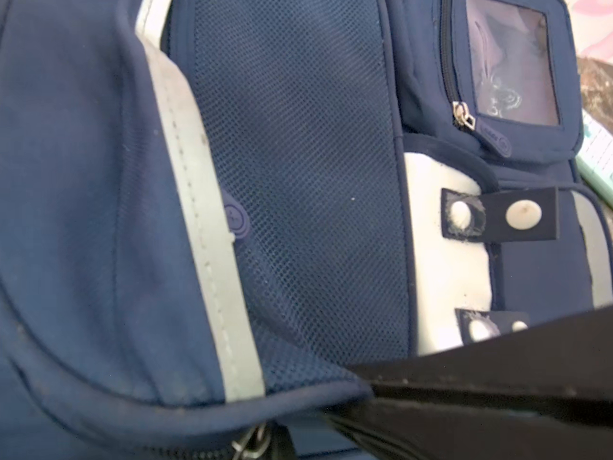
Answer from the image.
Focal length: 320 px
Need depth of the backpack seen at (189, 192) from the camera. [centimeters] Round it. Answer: 7 centimeters
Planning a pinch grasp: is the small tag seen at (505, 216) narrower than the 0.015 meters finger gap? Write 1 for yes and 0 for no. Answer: 0
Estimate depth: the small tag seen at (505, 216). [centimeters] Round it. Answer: 17 centimeters
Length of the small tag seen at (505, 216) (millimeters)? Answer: 58 millimeters
